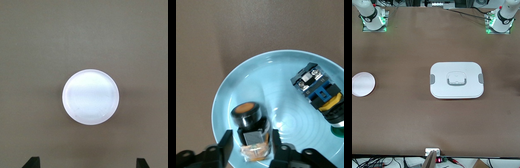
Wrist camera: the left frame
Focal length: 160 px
Q1. Please estimate how far the pink plate at pixel column 90, row 96 lies ahead of the gripper tips along its pointing axis. (Unit: cm)
A1. Counting only the direction the gripper points, the pink plate at pixel column 90, row 96 is ahead of the jaw tips by 39.0 centimeters.

